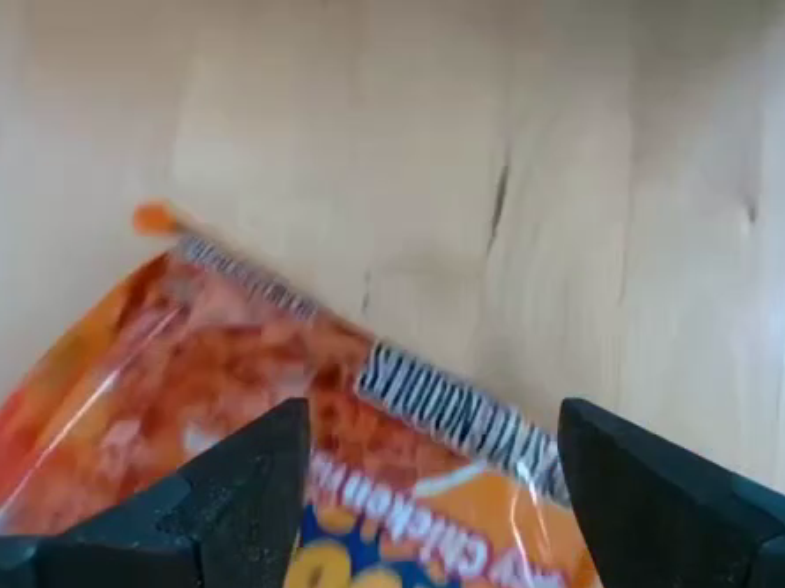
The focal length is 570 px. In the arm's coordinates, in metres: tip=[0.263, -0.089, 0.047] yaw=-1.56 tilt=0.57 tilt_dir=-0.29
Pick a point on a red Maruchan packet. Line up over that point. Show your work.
Red Maruchan packet: pixel (438, 534)
Going straight down, the gripper lands at: (404, 422)
Gap right in the picture ≈ 0.008 m
Gap up in the picture ≈ -0.025 m
Picture right, in the arm's axes = (cos(yaw), sin(yaw)) = (cos(-1.56), sin(-1.56)) = (0.011, -1.000)
Picture up, in the arm's axes = (-sin(yaw), cos(yaw)) = (1.000, 0.011)
Move = gap right · picture right + gap up · picture up = 0.008 · (0.011, -1.000) + (-0.025) · (1.000, 0.011) = (-0.025, -0.008) m
Target = tip + move = (0.263, -0.089) + (-0.025, -0.008) = (0.238, -0.097) m
Length of the move = √((-0.025)² + (-0.008)²) = 0.026 m
Already lined up (within 0.02 m)? 0.026 ≥ 0.02, so no
